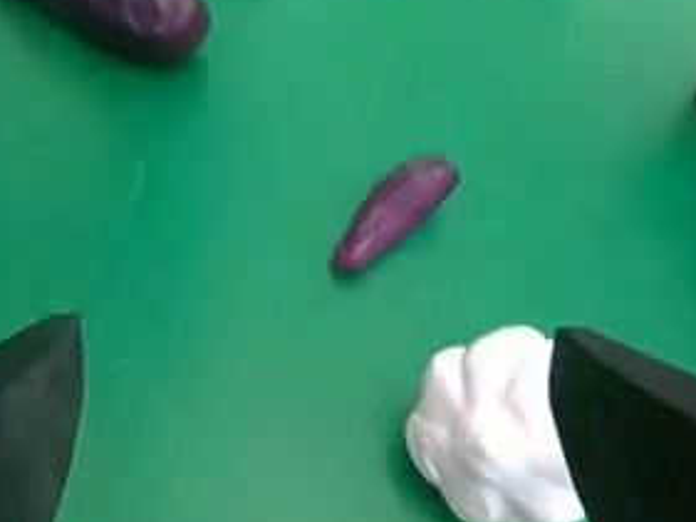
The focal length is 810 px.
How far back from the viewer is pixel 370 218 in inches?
11.49

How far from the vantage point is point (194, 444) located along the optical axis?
252 mm

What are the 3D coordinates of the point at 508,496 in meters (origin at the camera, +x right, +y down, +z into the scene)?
(0.043, 0.064, 0.229)

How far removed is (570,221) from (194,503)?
17.8 centimetres

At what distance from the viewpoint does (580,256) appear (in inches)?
12.38

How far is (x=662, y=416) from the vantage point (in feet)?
0.289

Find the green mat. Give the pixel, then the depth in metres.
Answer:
(196, 137), 0.319 metres

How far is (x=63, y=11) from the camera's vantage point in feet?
1.081

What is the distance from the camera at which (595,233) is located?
0.322 m

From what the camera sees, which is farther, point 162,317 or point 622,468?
point 162,317

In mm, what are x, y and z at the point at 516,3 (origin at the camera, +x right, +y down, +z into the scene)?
(80, -125, 392)

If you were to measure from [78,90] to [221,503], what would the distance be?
0.182m

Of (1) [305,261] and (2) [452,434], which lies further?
(1) [305,261]

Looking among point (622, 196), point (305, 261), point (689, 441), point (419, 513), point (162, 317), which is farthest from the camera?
point (622, 196)

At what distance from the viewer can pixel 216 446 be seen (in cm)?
25.3

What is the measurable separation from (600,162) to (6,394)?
30.3 cm

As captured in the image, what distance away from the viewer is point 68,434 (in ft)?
0.318

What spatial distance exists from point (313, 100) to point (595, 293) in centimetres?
13.5
